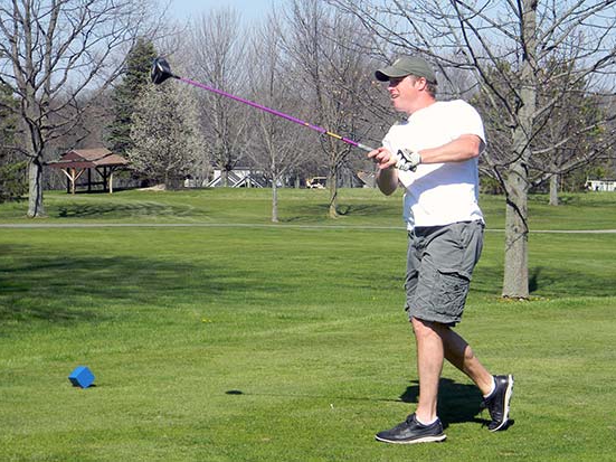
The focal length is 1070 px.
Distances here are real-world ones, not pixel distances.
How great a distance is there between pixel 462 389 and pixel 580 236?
1559 inches

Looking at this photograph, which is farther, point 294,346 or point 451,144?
point 294,346

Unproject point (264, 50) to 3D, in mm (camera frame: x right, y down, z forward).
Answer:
(-2812, -11613, 69359)

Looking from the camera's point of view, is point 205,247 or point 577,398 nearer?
point 577,398

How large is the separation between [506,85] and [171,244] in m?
18.5

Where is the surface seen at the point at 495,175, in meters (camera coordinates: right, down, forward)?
(3.28, -0.98, 18.72)

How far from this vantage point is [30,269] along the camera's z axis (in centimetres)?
2470

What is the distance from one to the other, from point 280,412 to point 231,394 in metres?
0.86

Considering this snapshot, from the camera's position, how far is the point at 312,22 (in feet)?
181

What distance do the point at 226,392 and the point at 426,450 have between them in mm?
2230

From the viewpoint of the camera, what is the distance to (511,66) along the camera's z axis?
19.5m

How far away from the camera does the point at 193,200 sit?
75370 millimetres

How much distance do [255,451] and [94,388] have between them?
2.81m

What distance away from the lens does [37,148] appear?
53946 mm

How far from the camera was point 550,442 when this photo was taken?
5946mm

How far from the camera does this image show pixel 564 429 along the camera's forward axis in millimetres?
6241

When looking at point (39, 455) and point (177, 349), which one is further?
point (177, 349)

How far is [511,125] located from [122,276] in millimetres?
9330

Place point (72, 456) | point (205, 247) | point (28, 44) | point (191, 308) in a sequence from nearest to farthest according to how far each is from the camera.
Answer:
point (72, 456)
point (191, 308)
point (205, 247)
point (28, 44)

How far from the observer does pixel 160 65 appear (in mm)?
8024

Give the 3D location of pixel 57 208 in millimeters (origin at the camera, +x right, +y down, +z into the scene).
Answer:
(-14174, -1266, 61018)

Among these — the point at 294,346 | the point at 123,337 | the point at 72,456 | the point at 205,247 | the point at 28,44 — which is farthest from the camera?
the point at 28,44

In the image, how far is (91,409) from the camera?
7.07 m
